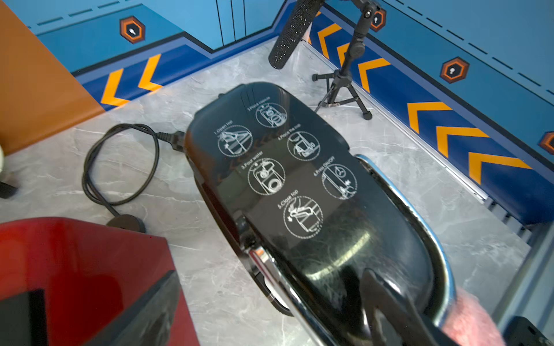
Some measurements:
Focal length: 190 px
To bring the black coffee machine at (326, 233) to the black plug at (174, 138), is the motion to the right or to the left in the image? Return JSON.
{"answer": "left"}
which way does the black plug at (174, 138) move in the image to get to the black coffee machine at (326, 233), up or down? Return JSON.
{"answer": "down"}
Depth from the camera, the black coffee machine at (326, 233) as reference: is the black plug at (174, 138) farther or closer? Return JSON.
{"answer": "farther"}
